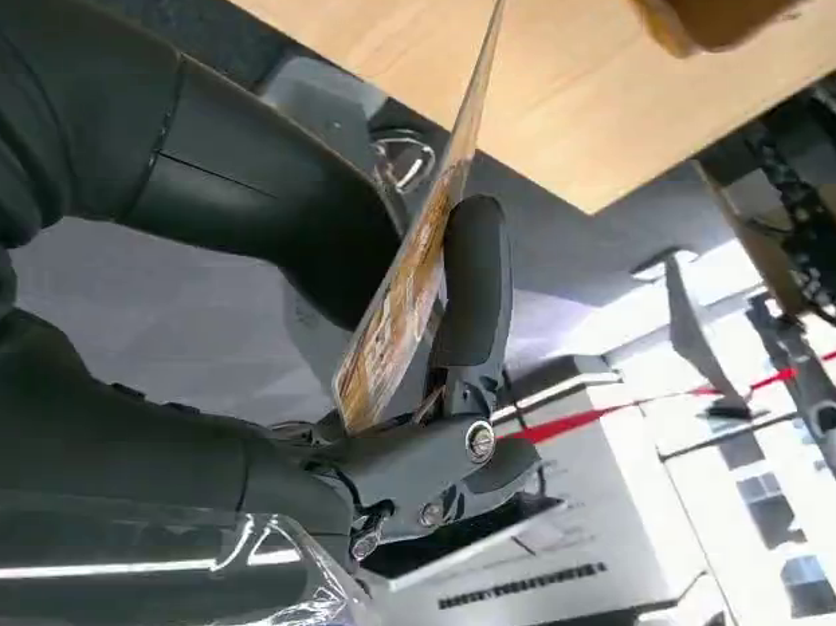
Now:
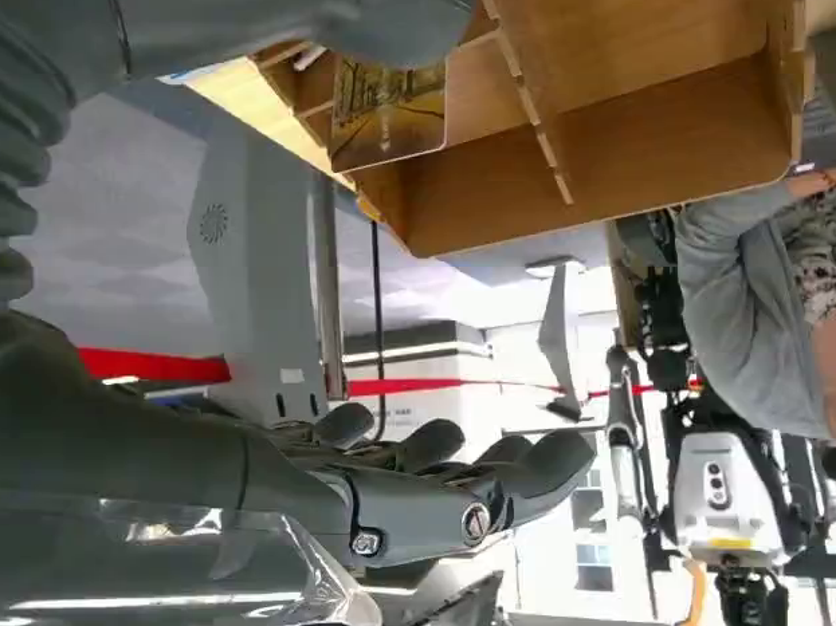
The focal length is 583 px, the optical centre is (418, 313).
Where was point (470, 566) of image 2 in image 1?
[681, 614]
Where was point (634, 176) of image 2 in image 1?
out of view
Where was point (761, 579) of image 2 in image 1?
out of view
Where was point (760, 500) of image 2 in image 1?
out of view
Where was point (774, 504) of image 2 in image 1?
out of view
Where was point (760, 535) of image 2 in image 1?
out of view
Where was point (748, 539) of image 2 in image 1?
out of view
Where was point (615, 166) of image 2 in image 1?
out of view
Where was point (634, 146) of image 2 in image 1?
out of view
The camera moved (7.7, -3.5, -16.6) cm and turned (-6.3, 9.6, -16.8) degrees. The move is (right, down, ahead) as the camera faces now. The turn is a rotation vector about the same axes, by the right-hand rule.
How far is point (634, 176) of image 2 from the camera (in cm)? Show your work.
In image 1: out of view, so can't triangulate
Depth ~ 27.9 cm
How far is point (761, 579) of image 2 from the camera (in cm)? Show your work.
In image 1: out of view, so can't triangulate
Depth ~ 170.6 cm
